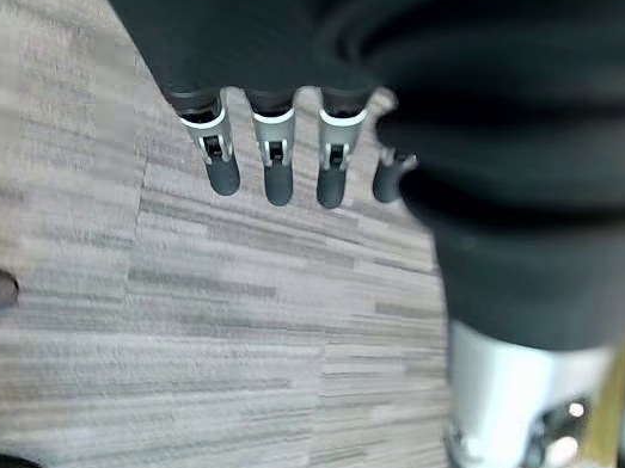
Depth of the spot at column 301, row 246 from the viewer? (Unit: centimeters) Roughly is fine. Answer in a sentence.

The camera is separated from the spot at column 301, row 246 by 76 centimeters.

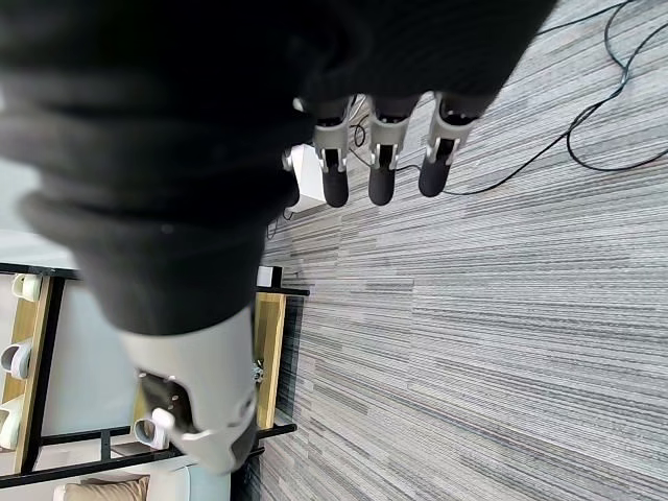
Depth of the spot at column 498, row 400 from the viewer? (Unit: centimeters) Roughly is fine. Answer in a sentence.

The camera is separated from the spot at column 498, row 400 by 65 centimeters.

